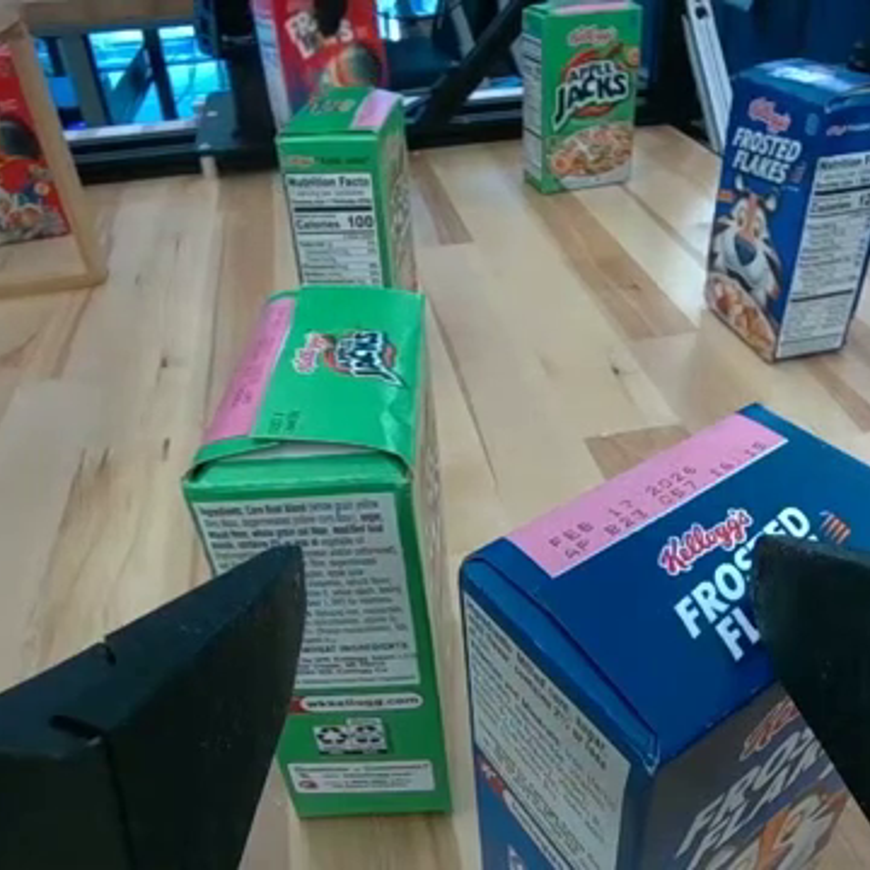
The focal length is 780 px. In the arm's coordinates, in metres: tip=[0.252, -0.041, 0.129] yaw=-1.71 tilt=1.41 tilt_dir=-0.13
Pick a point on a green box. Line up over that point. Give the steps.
Green box: pixel (325, 532)
Where the gripper would land: (524, 612)
Gap right in the picture ≈ -0.036 m
Gap up in the picture ≈ 0.036 m
Picture right, in the arm's axes = (cos(yaw), sin(yaw)) = (cos(-1.71), sin(-1.71)) = (-0.139, -0.990)
Picture up, in the arm's axes = (-sin(yaw), cos(yaw)) = (0.990, -0.139)
Move = gap right * picture right + gap up * picture up = -0.036 * (-0.139, -0.990) + 0.036 * (0.990, -0.139) = (0.041, 0.031) m
Goal = tip + move = (0.252, -0.041) + (0.041, 0.031) = (0.293, -0.010) m
Length of the move = sqrt(0.041^2 + 0.031^2) = 0.051 m
Already lined up (within 0.02 m)? 0.051 >= 0.02, so no
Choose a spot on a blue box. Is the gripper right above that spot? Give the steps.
Blue box: pixel (711, 631)
Where the gripper would land: (524, 612)
Gap right in the picture ≈ 0.025 m
Gap up in the picture ≈ -0.006 m
Picture right, in the arm's axes = (cos(yaw), sin(yaw)) = (cos(-1.71), sin(-1.71)) = (-0.139, -0.990)
Picture up, in the arm's axes = (-sin(yaw), cos(yaw)) = (0.990, -0.139)
Move = gap right * picture right + gap up * picture up = 0.025 * (-0.139, -0.990) + (-0.006) * (0.990, -0.139) = (-0.009, -0.024) m
Goal = tip + move = (0.252, -0.041) + (-0.009, -0.024) = (0.243, -0.065) m
Length of the move = sqrt((-0.009)^2 + (-0.024)^2) = 0.026 m
Lined up (within 0.02 m)? 0.026 >= 0.02, so no
